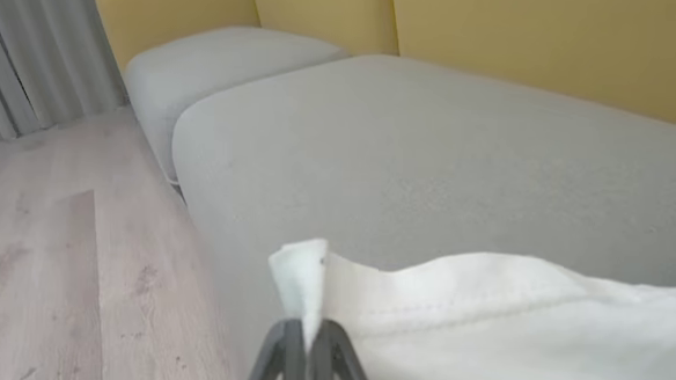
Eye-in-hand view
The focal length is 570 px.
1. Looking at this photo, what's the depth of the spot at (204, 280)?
The camera is 124.4 centimeters from the spot at (204, 280).
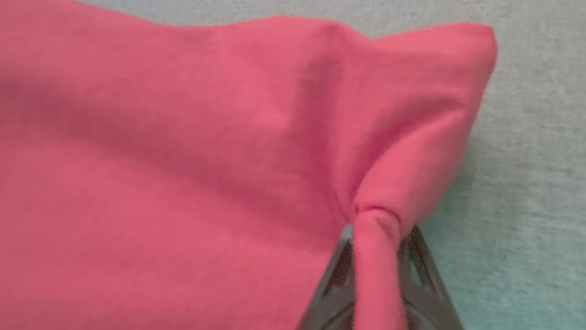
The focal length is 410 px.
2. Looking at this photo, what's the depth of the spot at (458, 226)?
The camera is 9.9 centimeters from the spot at (458, 226).
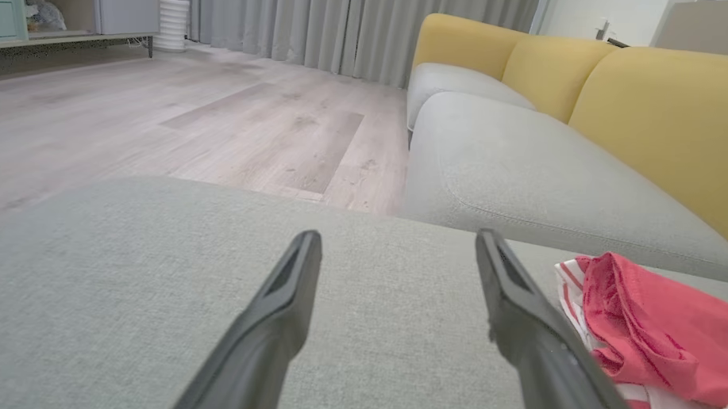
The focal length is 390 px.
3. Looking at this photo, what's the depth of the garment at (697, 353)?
The camera is 20.1 centimeters from the garment at (697, 353).
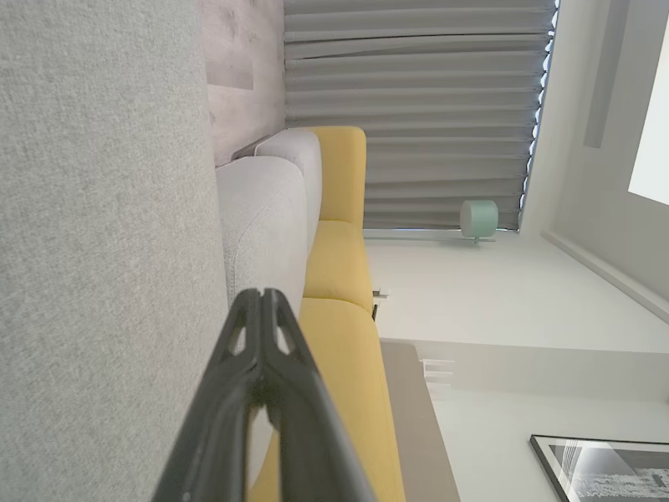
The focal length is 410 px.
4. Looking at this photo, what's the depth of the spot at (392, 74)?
The camera is 341.7 centimeters from the spot at (392, 74).
